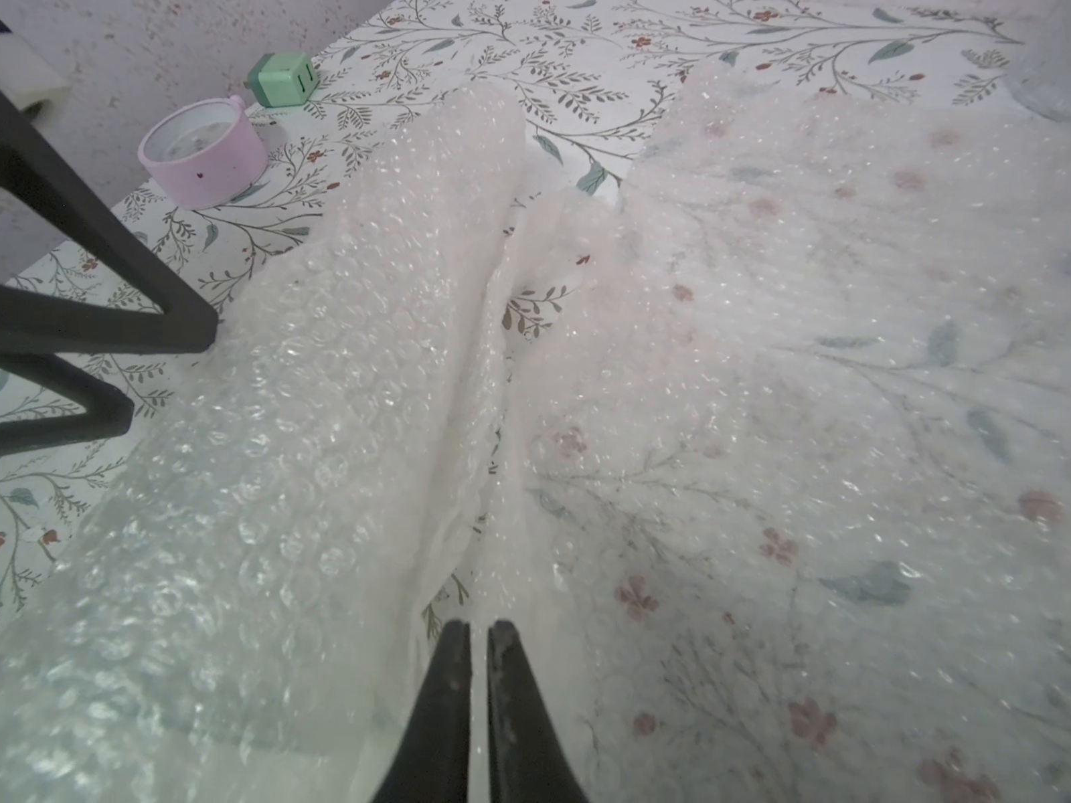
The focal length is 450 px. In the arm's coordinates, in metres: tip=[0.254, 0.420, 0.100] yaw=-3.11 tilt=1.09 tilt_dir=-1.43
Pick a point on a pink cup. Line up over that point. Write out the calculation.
Pink cup: pixel (205, 157)
Going straight down, the gripper lands at: (525, 684)
Offset right in the image: about -0.208 m
Offset up in the image: about 0.302 m
Image right, in the arm's axes = (cos(yaw), sin(yaw)) = (cos(-3.11), sin(-3.11)) = (-1.000, -0.032)
Image up, in the arm's axes = (-sin(yaw), cos(yaw)) = (0.032, -1.000)
Move = offset right * image right + offset up * image up = -0.208 * (-1.000, -0.032) + 0.302 * (0.032, -1.000) = (0.218, -0.295) m
Target = tip + move = (0.254, 0.420) + (0.218, -0.295) = (0.472, 0.125) m
Distance to move = sqrt(0.218^2 + (-0.295)^2) = 0.367 m
Already lined up (within 0.02 m)? 0.367 >= 0.02, so no
